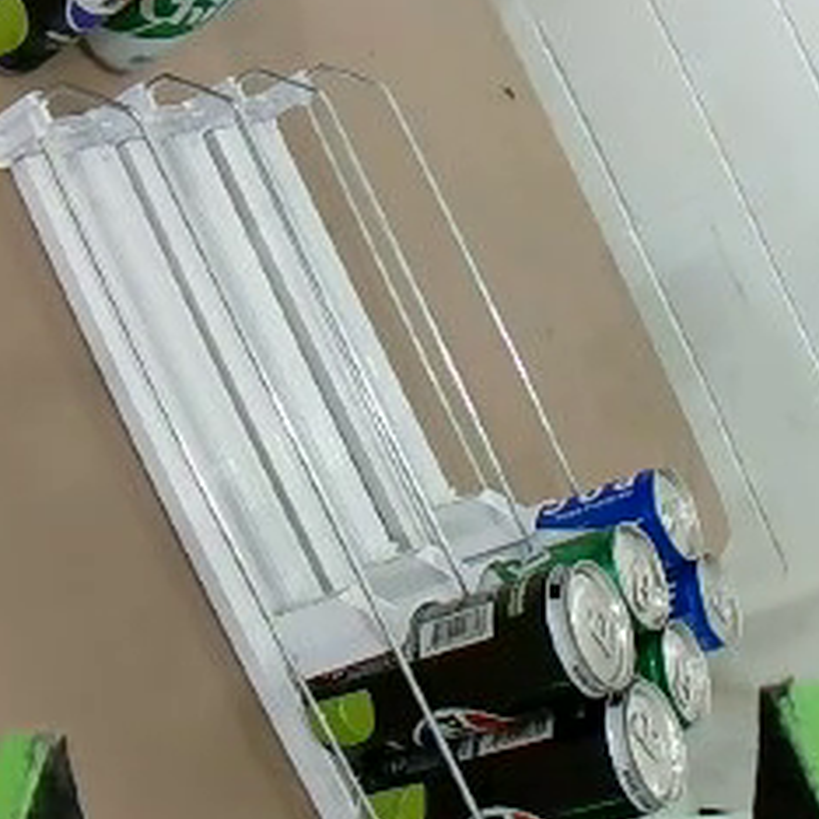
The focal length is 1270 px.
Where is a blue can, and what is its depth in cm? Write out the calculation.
Pixel: (705, 593)
Edge pixels: (701, 558), (709, 648)
Apparent span = sqrt((709 - 701)**2 + (648 - 558)**2) = 90 px
True span ~ 4.6 cm
Distance from the camera = focal length * true span / apparent span = 1270 * 4.6 / 90 = 64.9 cm
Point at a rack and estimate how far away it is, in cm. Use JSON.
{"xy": [215, 222], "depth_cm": 61.3}
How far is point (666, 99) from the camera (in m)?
2.07
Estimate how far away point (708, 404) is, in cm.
217.1
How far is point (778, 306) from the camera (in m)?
2.08
